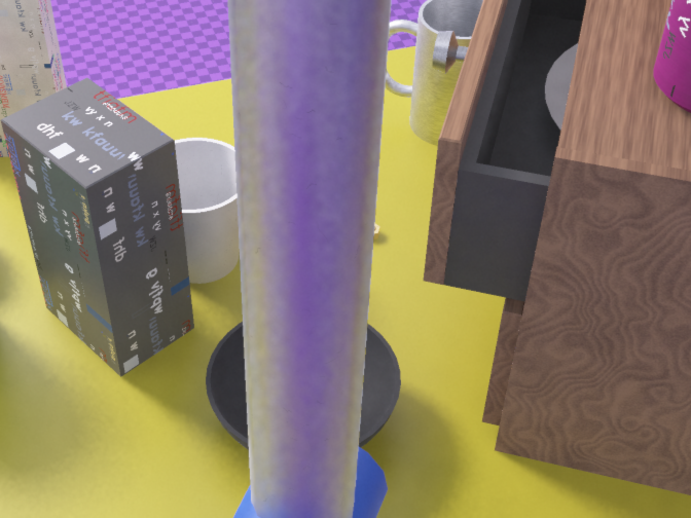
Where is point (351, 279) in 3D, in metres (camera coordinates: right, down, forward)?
(0.002, 0.007, 0.380)

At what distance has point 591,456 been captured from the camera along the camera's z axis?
69.2cm

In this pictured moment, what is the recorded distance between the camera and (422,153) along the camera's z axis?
0.927 metres

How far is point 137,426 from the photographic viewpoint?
719 mm

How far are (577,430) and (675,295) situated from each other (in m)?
0.132

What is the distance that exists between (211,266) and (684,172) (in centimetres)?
37.5

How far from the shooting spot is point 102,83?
2208 mm

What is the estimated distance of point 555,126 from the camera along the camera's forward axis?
0.746 meters

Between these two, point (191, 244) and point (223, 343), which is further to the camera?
point (191, 244)

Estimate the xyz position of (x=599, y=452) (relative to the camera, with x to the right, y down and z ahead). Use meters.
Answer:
(0.158, 0.121, 0.687)

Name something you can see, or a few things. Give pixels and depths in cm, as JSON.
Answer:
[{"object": "box", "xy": [103, 221], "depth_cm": 65.2}]

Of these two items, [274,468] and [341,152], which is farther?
[274,468]

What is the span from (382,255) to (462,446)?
7.17 inches

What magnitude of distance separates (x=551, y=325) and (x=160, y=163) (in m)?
0.250

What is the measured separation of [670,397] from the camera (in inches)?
25.05

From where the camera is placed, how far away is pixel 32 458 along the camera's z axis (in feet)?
2.292

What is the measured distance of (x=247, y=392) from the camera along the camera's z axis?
44.6 cm

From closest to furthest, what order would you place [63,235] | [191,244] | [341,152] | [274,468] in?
[341,152]
[274,468]
[63,235]
[191,244]
